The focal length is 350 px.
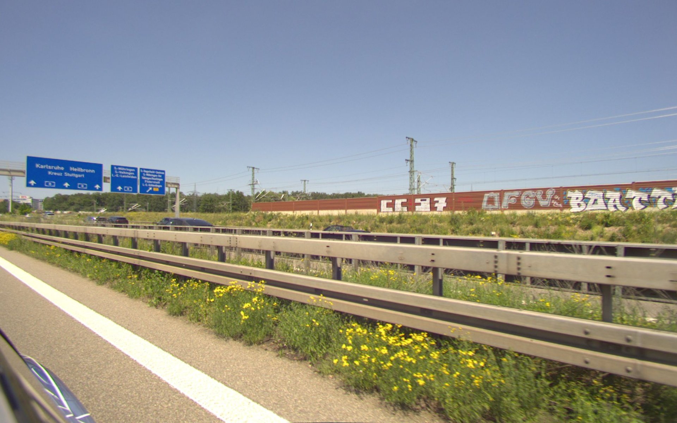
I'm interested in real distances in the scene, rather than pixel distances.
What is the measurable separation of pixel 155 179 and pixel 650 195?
209ft

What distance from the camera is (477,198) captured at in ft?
120

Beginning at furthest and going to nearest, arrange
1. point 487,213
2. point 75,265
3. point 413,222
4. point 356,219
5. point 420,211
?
point 356,219 > point 420,211 > point 413,222 > point 487,213 > point 75,265

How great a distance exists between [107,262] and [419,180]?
57492mm

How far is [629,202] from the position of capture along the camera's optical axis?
93.8ft

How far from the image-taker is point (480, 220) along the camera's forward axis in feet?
112

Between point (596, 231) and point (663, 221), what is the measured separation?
165 inches

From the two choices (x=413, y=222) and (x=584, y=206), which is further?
(x=413, y=222)

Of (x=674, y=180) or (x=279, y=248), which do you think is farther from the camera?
(x=674, y=180)

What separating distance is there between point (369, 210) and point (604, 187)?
79.4 feet

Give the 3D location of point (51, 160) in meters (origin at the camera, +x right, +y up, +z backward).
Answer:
(-39.29, 6.76, -49.09)

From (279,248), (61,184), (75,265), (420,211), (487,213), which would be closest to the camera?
(75,265)

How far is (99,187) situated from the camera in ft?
175

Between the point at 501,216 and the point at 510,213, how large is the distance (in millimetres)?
1361

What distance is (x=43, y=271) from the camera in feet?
31.3

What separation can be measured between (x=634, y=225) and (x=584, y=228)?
9.94 ft

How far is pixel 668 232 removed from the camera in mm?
23928

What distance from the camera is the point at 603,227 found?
26335mm

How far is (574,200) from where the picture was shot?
102 feet

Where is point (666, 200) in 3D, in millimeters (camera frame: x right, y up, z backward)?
(25702, 730, -27142)

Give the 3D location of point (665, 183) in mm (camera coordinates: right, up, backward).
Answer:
(25692, 1998, -27192)

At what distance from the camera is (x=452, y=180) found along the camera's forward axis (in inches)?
2868

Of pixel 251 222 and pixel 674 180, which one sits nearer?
pixel 674 180
